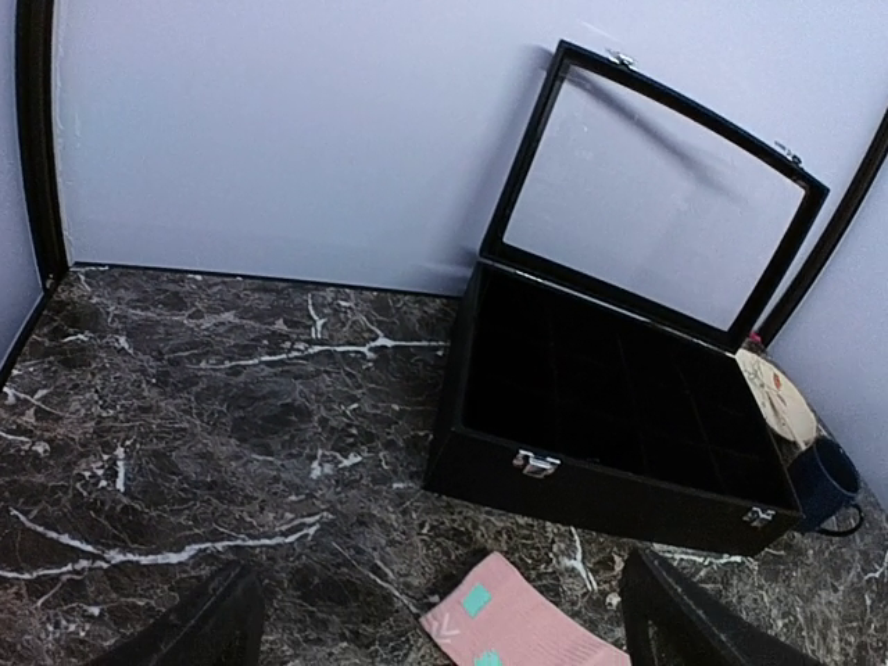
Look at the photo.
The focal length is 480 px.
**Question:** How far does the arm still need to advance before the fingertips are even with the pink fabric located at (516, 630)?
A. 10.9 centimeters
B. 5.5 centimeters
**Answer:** A. 10.9 centimeters

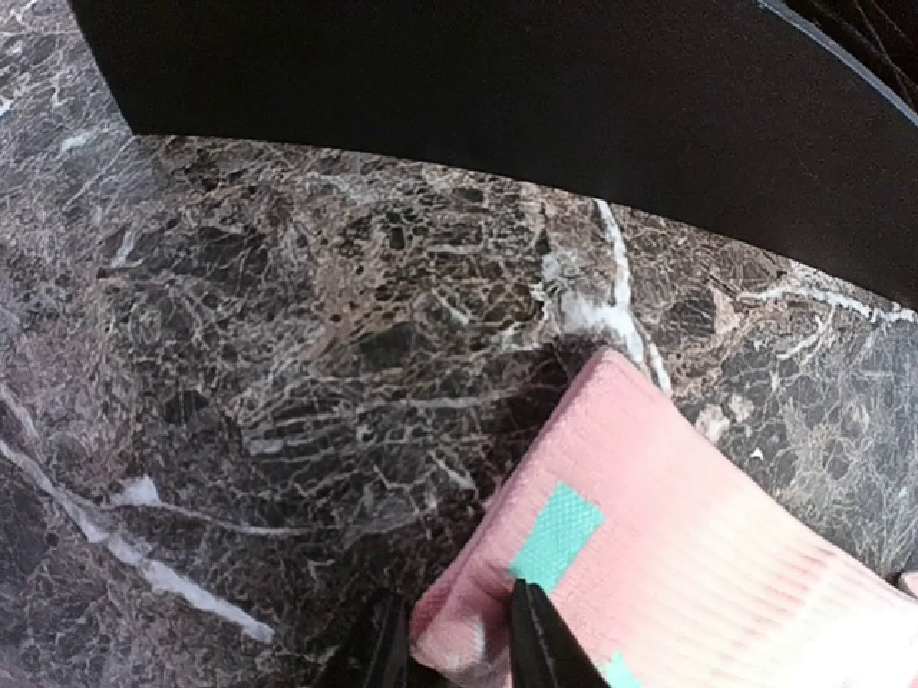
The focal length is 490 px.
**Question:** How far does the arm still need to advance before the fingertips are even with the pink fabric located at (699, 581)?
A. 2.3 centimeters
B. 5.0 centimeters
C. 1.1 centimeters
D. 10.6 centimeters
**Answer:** C. 1.1 centimeters

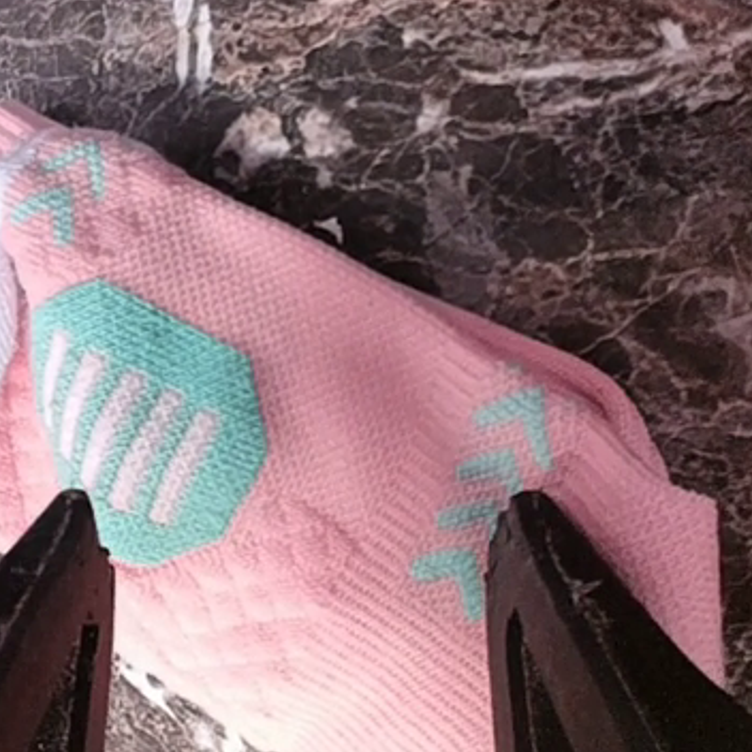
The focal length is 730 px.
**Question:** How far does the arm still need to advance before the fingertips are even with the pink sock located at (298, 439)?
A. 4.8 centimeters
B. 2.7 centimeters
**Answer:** B. 2.7 centimeters

